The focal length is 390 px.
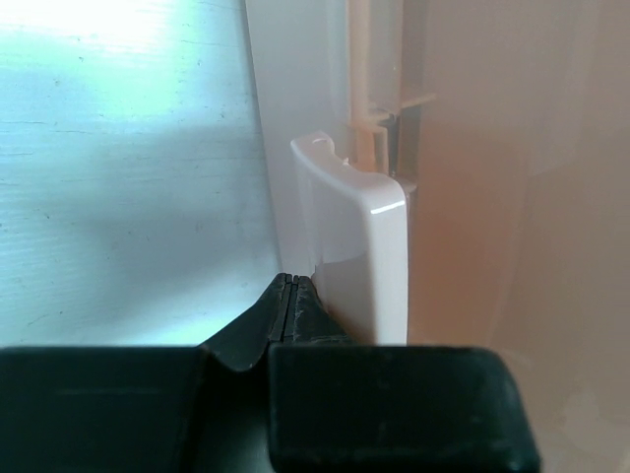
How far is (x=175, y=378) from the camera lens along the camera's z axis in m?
0.033

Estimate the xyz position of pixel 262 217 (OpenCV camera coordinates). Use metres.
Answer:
(-0.028, -0.014, 0.239)

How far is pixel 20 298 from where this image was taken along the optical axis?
18.7cm

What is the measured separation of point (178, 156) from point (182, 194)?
21 millimetres

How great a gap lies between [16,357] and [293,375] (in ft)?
0.081

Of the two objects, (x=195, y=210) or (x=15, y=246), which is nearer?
(x=15, y=246)

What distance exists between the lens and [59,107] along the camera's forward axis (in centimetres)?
16.4

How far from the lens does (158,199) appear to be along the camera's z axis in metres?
0.202

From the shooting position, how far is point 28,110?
15.9 cm

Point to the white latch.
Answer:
(362, 245)

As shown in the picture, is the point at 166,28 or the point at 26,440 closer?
the point at 26,440

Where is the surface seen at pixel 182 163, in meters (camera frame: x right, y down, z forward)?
(-0.065, -0.040, 0.201)

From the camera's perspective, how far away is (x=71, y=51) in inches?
6.23

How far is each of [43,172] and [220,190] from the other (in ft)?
0.272

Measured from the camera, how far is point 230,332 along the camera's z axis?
88mm

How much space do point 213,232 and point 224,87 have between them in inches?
3.14

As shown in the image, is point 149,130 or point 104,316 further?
point 104,316

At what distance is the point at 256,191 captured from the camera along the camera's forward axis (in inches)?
9.03
